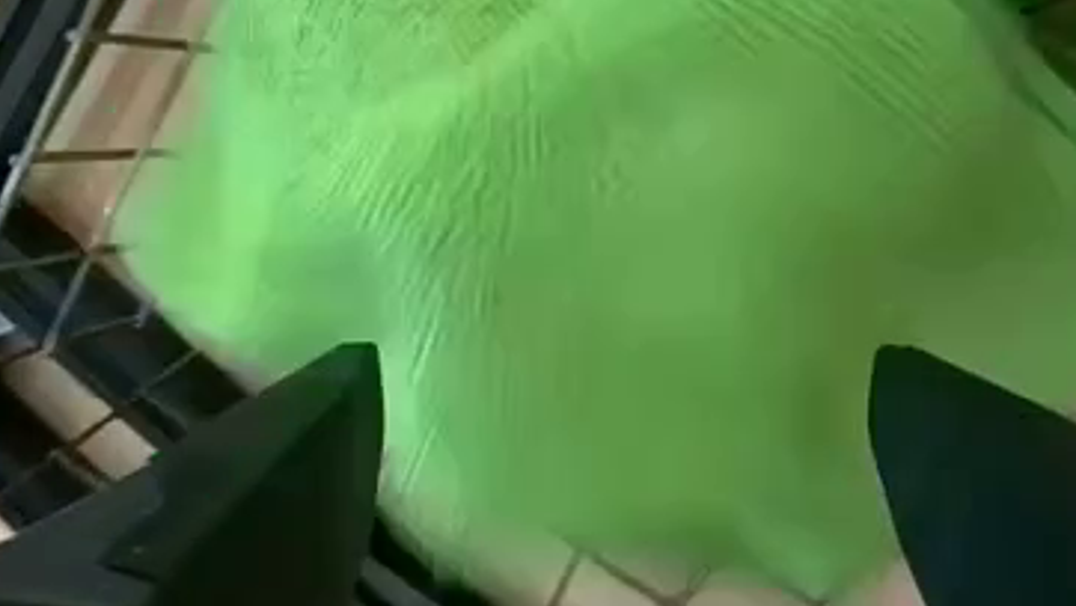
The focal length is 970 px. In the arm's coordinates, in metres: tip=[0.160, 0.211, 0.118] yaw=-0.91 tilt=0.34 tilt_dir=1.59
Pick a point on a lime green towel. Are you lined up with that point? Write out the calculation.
Lime green towel: pixel (667, 194)
Spot straight below the gripper: (693, 308)
Error right in the picture ≈ -0.004 m
Error up in the picture ≈ 0.018 m
Picture right, in the arm's axes = (cos(yaw), sin(yaw)) = (cos(-0.91), sin(-0.91)) = (0.614, -0.790)
Picture up, in the arm's axes = (-sin(yaw), cos(yaw)) = (0.790, 0.614)
Move = error right × picture right + error up × picture up = -0.004 × (0.614, -0.790) + 0.018 × (0.790, 0.614) = (0.012, 0.014) m
Target = tip + move = (0.160, 0.211) + (0.012, 0.014) = (0.172, 0.225) m
Distance to move = √(0.012² + 0.014²) = 0.018 m
Lined up (within 0.02 m)? 0.018 < 0.02, so yes
